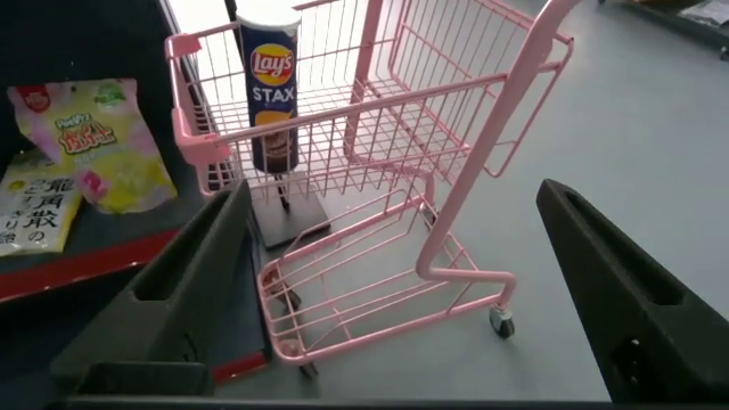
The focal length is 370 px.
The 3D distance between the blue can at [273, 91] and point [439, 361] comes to 0.845 metres.
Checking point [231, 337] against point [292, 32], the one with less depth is point [292, 32].
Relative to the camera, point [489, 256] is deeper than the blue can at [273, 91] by 0.779 metres.
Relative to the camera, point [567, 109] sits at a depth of 1.720 metres.
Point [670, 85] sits 1.867 metres from the camera.
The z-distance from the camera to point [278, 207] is 1.226 metres.
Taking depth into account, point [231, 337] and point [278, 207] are 0.465 metres apart.
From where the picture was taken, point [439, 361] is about 0.997 metres away.
